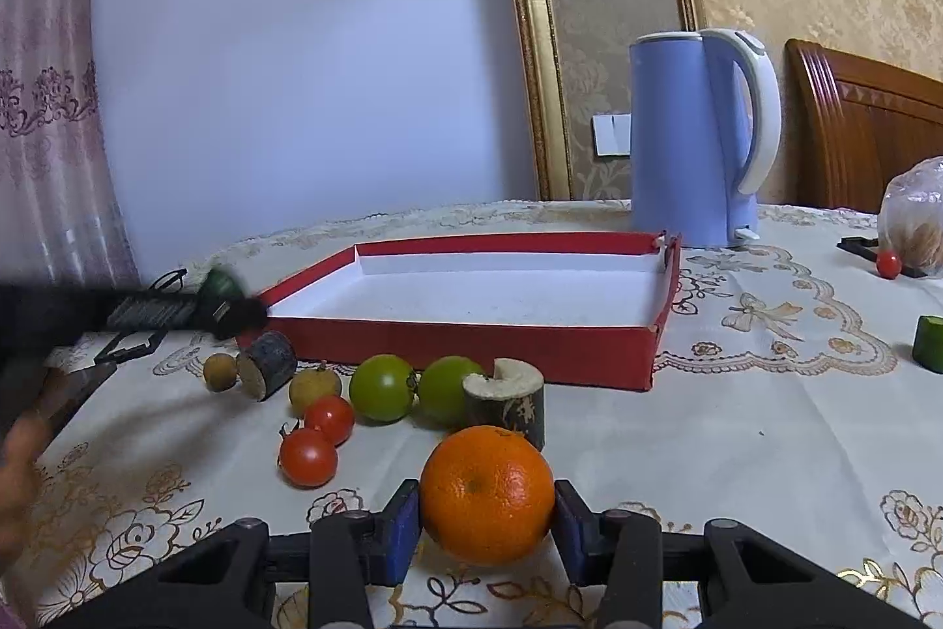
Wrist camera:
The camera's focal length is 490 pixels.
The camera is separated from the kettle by 42.0 cm.
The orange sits 12.0 cm from the camera.
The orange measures 3.5 cm across.
